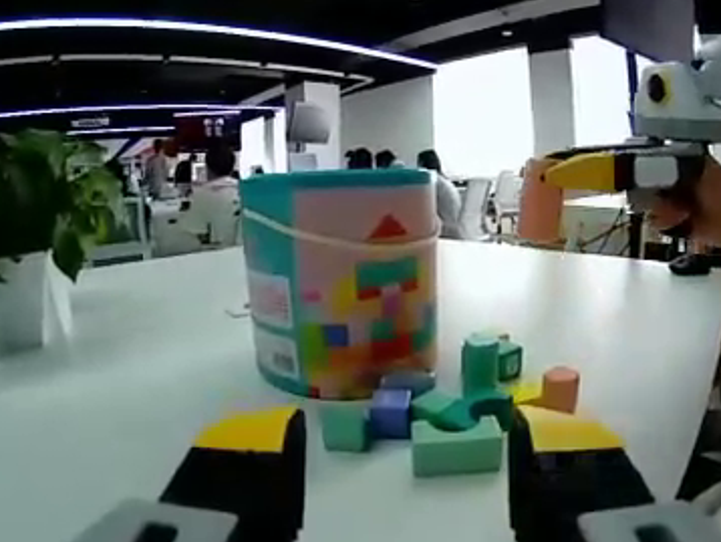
am i right that point (206,73) is further from camera than point (168,9)
a. No
b. Yes
b
Tell me the distance from the camera to point (150,367).
a. 44.2 centimetres
b. 25.2 centimetres
a
As seen in the photo, which lies farther from the camera: point (556,351) or point (542,434)?
a. point (542,434)
b. point (556,351)
b
From the camera, how far is point (464,375)?
a. 34.3 centimetres
b. 20.9 centimetres
c. 92.8 centimetres
d. 56.5 centimetres
a
What's the length of the vector from point (150,367) to point (464,375)?
a. 20.7 centimetres
b. 12.5 centimetres
c. 34.4 centimetres
c
What distance separates point (542,434) from point (556,351)?
a. 12.7 centimetres
b. 67.8 centimetres
c. 38.8 centimetres
d. 22.2 centimetres
c
